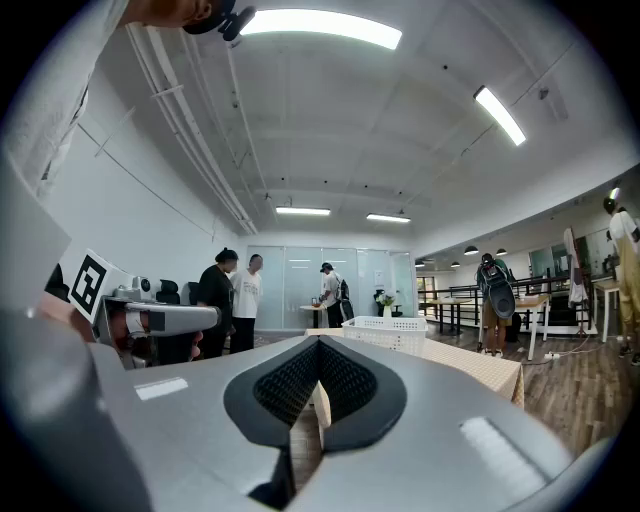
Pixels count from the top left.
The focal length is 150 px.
nearest to cam (the point at (x=447, y=192)|the point at (x=434, y=245)):
the point at (x=447, y=192)
greater camera distance (the point at (x=356, y=261), the point at (x=260, y=146)):
the point at (x=356, y=261)
camera-to-point at (x=456, y=223) distance:
2.96 meters
the point at (x=324, y=255) depth from viewpoint:
4.20 meters
estimated depth of the point at (x=407, y=347):
0.45 meters
Distance (the point at (x=407, y=347), the point at (x=434, y=245)):
4.46 meters
